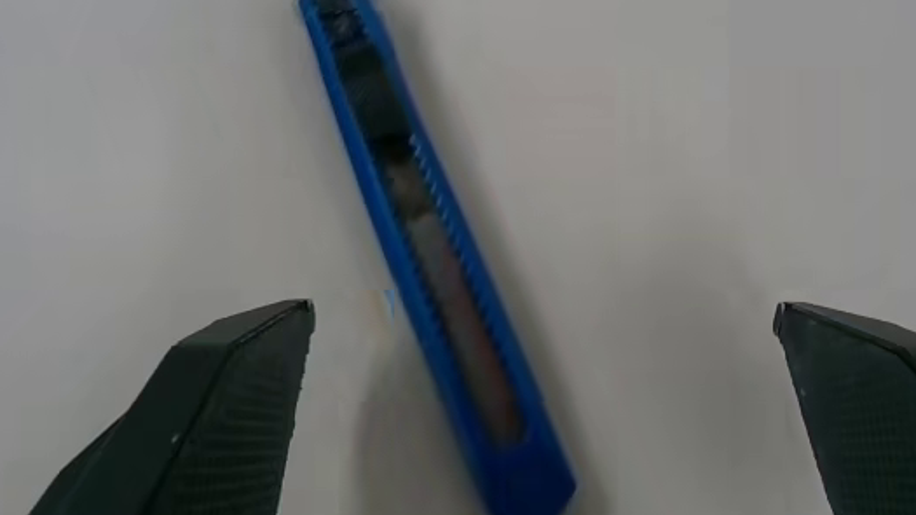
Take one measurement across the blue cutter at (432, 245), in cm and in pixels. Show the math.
True span ≈ 1.6 cm
Edge pixels: (388, 264), (470, 230)
Span in pixels = √((470 − 388)² + (264 − 230)²) = 89 px
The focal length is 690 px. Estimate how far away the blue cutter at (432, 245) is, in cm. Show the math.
Distance from the camera = focal length × true span / span in pixels = 690 × 1.6 / 89 = 12.4 cm
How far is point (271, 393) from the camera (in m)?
0.086
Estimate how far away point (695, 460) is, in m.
0.106
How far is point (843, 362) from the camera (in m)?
0.084
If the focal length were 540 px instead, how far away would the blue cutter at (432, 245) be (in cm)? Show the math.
Distance from the camera = focal length × true span / span in pixels = 540 × 1.6 / 89 = 9.7 cm
